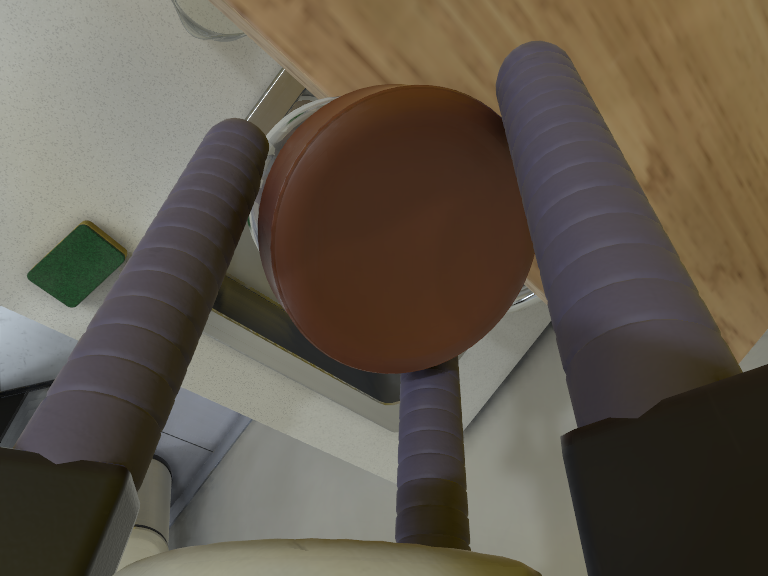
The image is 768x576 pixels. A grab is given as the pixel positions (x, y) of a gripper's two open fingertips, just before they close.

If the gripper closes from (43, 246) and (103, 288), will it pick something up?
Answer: Yes

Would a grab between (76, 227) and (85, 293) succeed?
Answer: No

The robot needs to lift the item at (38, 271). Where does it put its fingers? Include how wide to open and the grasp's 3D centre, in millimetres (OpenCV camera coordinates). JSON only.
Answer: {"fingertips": [[49, 238], [110, 283]], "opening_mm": 86, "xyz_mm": [-386, -34, 614]}

